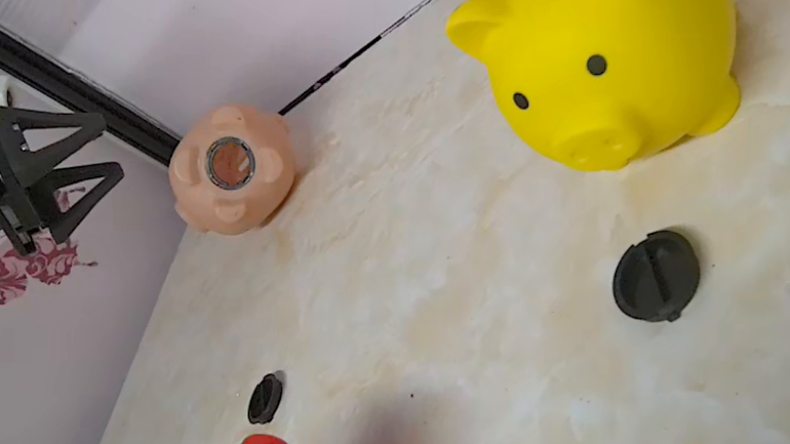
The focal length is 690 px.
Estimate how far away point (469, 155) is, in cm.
45.5
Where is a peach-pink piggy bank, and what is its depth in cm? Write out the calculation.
Pixel: (232, 171)
Edge pixels: (169, 170), (295, 170)
Span in the image = 295 − 169 = 126 px
Real span ≈ 11.3 cm
Distance = focal length × real span ÷ span in the image = 690 × 11.3 ÷ 126 = 61.9 cm
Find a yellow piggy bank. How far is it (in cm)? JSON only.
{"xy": [601, 31], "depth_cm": 25.4}
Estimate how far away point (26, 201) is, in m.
0.539
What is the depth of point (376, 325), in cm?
45.0
